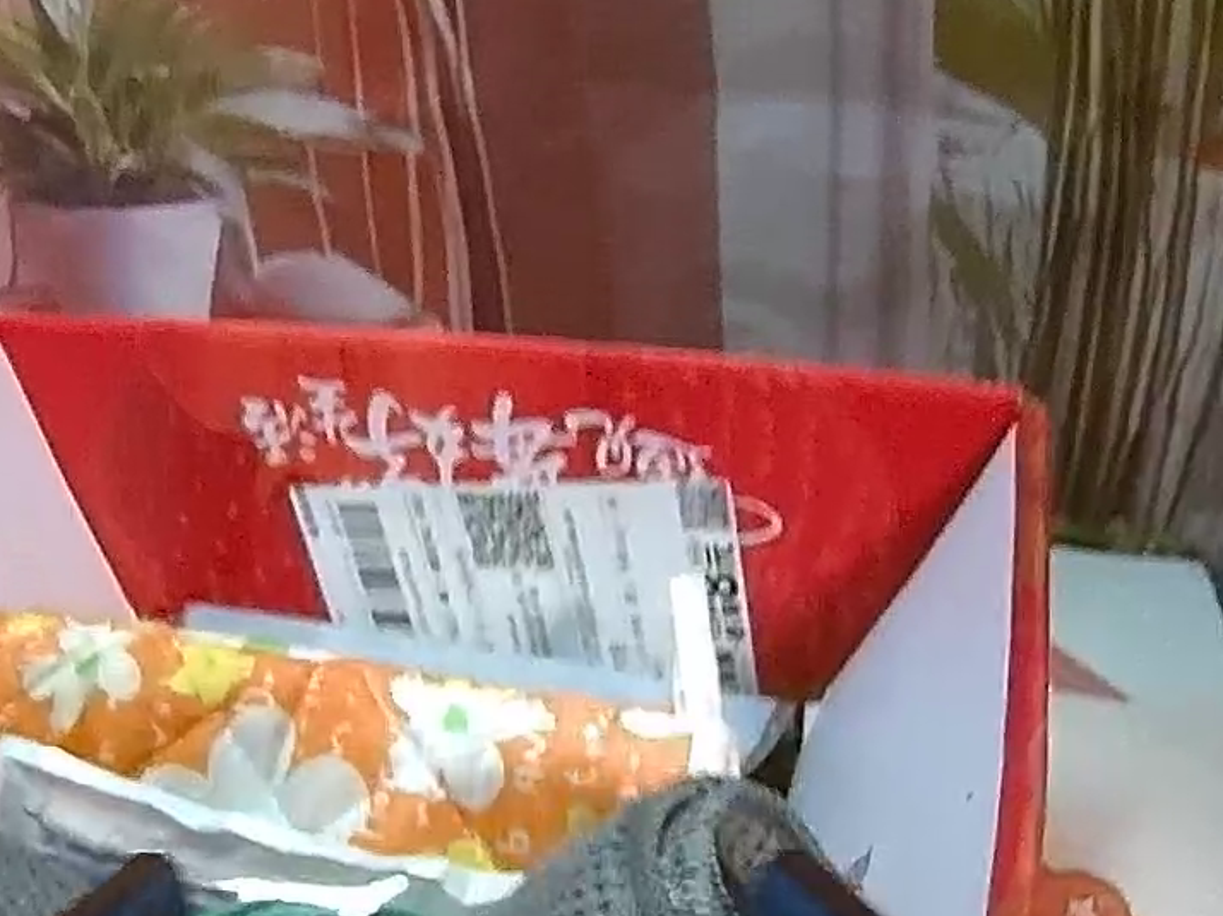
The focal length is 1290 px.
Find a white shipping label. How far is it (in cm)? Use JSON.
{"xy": [545, 571], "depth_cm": 35.8}
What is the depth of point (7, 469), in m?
0.387
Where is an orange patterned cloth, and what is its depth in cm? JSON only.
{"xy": [374, 755], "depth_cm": 27.4}
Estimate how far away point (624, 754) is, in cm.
25.8
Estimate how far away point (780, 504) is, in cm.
32.0
